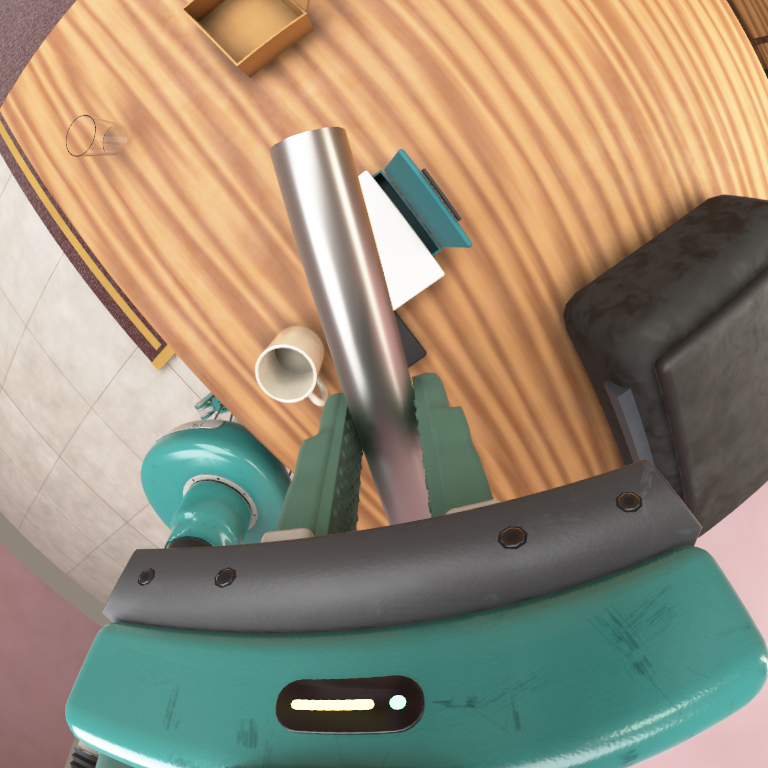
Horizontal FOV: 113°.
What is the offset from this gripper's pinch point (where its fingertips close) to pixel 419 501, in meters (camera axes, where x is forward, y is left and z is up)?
(-0.007, -0.013, -0.037)

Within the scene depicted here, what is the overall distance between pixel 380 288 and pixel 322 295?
1.7 cm

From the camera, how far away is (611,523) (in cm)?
5.1

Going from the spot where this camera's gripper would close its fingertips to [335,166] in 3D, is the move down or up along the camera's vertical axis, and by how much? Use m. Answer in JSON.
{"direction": "up", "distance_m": 0.068}

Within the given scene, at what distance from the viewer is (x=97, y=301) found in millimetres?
1378

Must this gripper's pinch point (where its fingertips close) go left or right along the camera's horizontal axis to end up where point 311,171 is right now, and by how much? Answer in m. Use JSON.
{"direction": "left", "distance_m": 0.021}

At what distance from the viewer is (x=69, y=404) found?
1611 mm

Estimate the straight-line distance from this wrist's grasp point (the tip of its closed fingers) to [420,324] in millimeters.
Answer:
465

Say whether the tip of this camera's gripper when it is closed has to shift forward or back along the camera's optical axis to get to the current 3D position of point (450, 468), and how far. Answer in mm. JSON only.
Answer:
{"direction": "back", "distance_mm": 60}

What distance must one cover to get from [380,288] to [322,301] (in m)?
0.018

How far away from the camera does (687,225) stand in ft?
1.460

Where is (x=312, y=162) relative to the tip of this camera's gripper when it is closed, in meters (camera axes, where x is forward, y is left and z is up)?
(-0.060, 0.021, 0.069)

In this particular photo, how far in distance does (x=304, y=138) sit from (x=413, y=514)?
136 mm

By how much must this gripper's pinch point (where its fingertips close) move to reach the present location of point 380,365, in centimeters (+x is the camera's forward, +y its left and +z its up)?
(-3.2, 0.2, 1.4)

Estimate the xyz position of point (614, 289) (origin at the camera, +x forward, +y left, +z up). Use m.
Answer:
(0.470, -0.325, 0.133)

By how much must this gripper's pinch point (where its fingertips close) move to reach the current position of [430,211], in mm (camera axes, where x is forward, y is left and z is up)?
(278, -54, 214)

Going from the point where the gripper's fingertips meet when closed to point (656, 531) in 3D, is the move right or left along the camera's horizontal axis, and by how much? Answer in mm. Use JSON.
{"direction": "right", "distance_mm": 40}

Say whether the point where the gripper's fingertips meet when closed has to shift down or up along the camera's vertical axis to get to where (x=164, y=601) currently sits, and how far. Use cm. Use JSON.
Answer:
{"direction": "down", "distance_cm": 3.2}

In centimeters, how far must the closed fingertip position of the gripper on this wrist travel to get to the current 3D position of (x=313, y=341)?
44.2

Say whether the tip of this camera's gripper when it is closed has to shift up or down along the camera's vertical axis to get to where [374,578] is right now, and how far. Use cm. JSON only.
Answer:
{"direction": "down", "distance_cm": 2.2}
